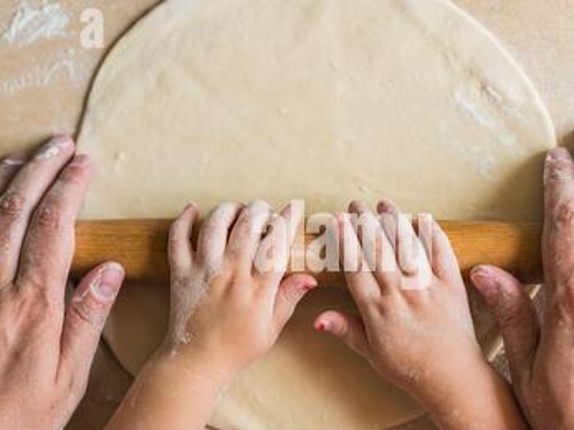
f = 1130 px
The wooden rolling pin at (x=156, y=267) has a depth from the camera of 0.695m.
